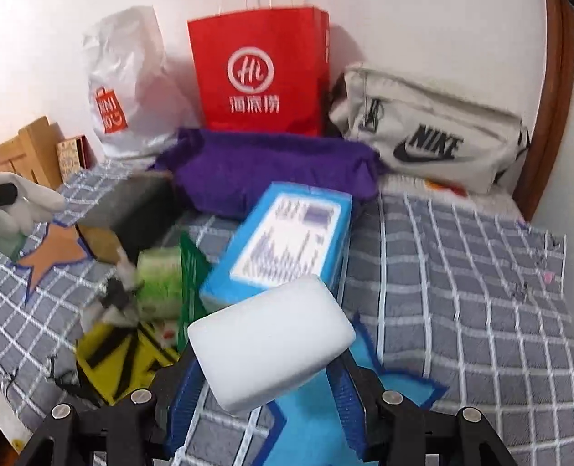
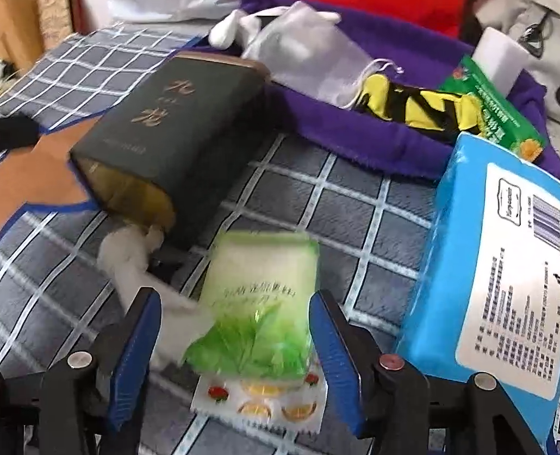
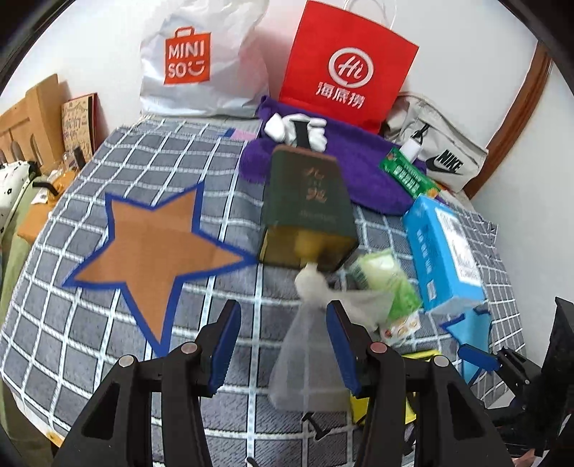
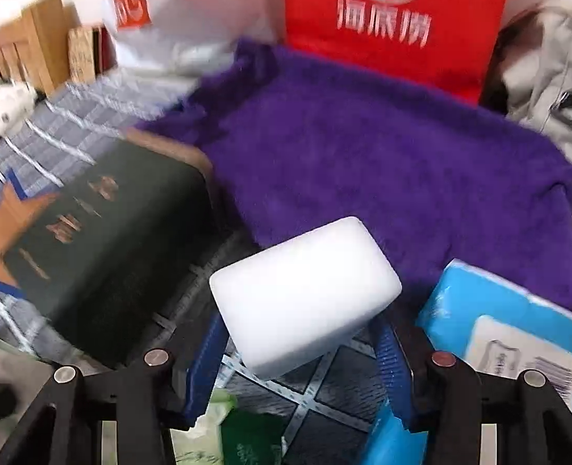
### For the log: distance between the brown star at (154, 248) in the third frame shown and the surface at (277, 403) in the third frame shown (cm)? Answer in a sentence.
The Euclidean distance from the brown star at (154, 248) in the third frame shown to the surface at (277, 403) in the third frame shown measures 17.4 cm.

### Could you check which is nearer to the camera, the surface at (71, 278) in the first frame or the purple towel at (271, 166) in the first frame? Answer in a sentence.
Comparing how far the surface at (71, 278) in the first frame and the purple towel at (271, 166) in the first frame are from the camera, the nearer is the surface at (71, 278) in the first frame.

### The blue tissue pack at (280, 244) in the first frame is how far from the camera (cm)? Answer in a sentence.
The z-distance from the camera to the blue tissue pack at (280, 244) in the first frame is 22.8 cm.

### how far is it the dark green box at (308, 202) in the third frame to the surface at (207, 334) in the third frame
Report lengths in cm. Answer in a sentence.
The 3D distance between the dark green box at (308, 202) in the third frame and the surface at (207, 334) in the third frame comes to 13.3 cm.

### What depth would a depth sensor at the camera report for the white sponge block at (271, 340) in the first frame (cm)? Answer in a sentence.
The picture puts the white sponge block at (271, 340) in the first frame at a depth of 8.0 cm.

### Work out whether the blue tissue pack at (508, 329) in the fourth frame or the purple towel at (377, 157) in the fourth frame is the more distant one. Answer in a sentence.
Between the blue tissue pack at (508, 329) in the fourth frame and the purple towel at (377, 157) in the fourth frame, the one lying at greater depth is the purple towel.

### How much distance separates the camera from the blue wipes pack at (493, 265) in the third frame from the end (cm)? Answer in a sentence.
From where the picture was taken, the blue wipes pack at (493, 265) in the third frame from the end is about 12.9 cm away.

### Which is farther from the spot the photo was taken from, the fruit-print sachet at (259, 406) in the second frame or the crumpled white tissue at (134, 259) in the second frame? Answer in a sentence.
Ranking the fruit-print sachet at (259, 406) in the second frame and the crumpled white tissue at (134, 259) in the second frame by depth, the farther comes out as the crumpled white tissue.

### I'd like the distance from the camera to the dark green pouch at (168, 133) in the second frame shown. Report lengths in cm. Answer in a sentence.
From the lens, the dark green pouch at (168, 133) in the second frame shown is about 16.3 cm away.

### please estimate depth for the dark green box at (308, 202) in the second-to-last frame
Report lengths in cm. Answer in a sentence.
Looking through the camera, the dark green box at (308, 202) in the second-to-last frame is about 17.9 cm away.

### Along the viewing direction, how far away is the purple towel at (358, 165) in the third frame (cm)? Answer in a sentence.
The distance between the lens and the purple towel at (358, 165) in the third frame is 35.4 cm.

